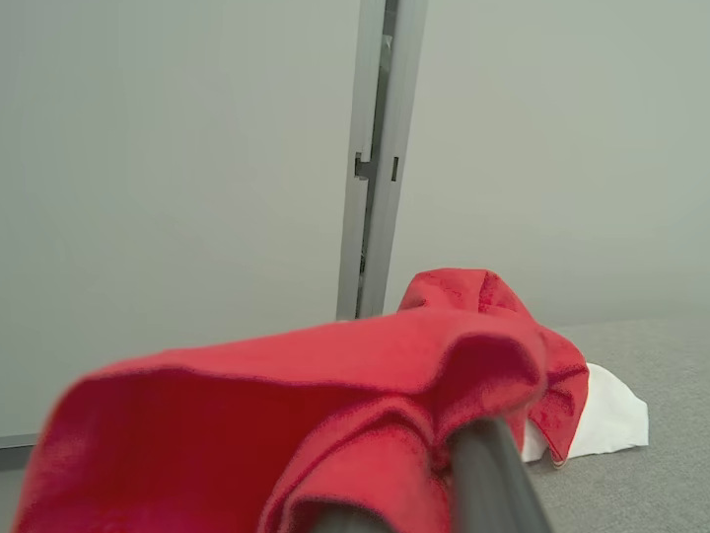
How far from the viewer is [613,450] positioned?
0.354 meters

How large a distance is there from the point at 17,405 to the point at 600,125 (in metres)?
0.969

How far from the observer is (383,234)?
2.447 ft

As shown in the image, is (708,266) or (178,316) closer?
(178,316)

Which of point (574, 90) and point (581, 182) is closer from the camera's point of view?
point (574, 90)

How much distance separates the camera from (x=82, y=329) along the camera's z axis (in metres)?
0.697

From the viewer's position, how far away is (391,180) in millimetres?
717

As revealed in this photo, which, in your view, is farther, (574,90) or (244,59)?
(574,90)

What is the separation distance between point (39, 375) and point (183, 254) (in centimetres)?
26.6

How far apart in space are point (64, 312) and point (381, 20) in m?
0.563

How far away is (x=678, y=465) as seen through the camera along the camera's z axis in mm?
344

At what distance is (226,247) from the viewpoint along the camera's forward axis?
0.697 meters

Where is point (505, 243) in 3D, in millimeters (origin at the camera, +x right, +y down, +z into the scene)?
(255, -38, 801)

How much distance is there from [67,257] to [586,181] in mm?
777

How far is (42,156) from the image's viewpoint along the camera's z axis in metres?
0.604

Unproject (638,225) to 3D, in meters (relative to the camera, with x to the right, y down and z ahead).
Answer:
(0.531, -0.078, 0.856)

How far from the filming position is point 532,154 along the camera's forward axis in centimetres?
74.7

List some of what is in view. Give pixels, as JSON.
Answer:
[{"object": "red garment", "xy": [229, 432]}]
